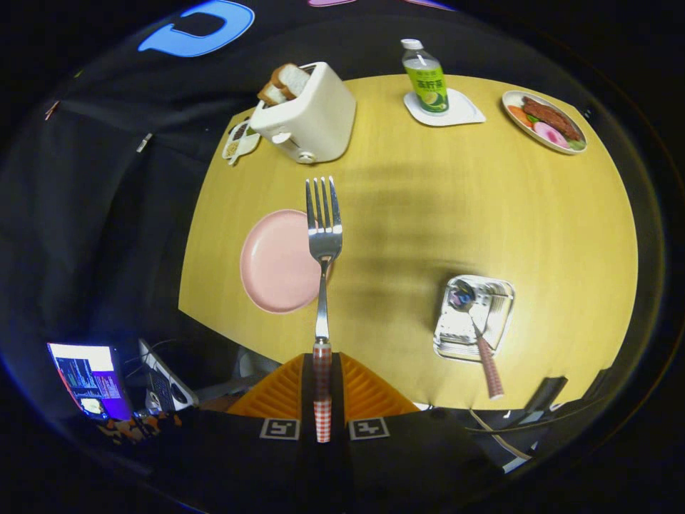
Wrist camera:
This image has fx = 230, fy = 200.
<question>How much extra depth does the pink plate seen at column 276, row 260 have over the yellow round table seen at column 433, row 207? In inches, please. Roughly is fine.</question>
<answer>4 in</answer>
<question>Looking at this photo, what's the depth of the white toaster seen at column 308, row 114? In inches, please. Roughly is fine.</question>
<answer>12 in</answer>
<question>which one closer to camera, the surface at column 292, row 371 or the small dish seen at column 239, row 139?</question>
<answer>the surface at column 292, row 371</answer>
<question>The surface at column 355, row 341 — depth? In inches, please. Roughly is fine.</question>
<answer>14 in</answer>
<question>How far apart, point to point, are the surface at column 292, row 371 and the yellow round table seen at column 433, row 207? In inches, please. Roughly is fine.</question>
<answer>13 in</answer>
